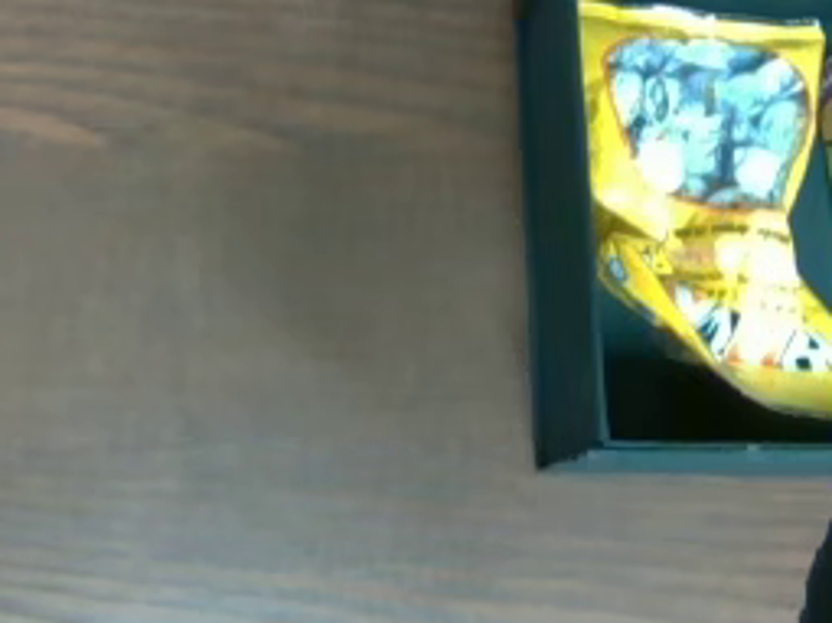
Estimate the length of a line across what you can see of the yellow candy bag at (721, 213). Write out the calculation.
Physical span ≈ 14.4 cm
Edge pixels: (685, 12), (755, 400)
Span in pixels = √((755 − 685)² + (400 − 12)²) = 394 px
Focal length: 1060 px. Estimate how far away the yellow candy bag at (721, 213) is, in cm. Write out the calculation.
Depth = focal length × physical span / span in pixels = 1060 × 14.4 / 394 = 38.7 cm
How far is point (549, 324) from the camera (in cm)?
36.5
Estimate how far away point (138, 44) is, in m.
0.434
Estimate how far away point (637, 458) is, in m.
0.314
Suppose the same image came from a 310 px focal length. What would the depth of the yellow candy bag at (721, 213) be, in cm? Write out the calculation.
Depth = focal length × physical span / span in pixels = 310 × 14.4 / 394 = 11.3 cm
